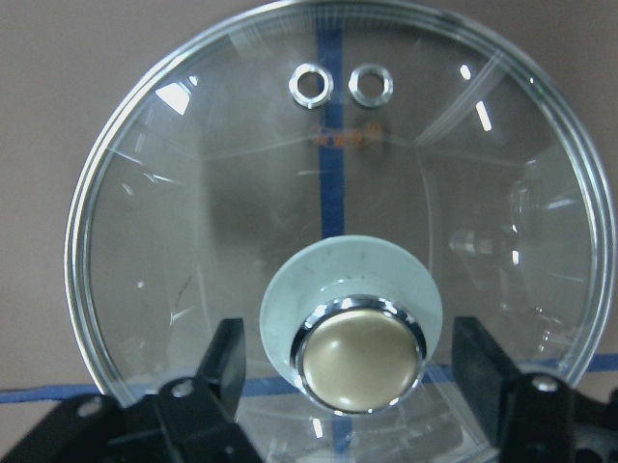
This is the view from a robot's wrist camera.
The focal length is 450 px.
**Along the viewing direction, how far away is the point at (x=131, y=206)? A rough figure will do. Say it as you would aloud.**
eight inches

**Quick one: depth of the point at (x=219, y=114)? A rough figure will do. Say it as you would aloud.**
seven inches

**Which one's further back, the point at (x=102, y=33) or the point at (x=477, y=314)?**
the point at (x=477, y=314)

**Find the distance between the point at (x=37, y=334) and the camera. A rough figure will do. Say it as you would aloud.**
eight inches

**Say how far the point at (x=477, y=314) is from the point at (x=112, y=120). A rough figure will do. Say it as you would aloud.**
seven inches

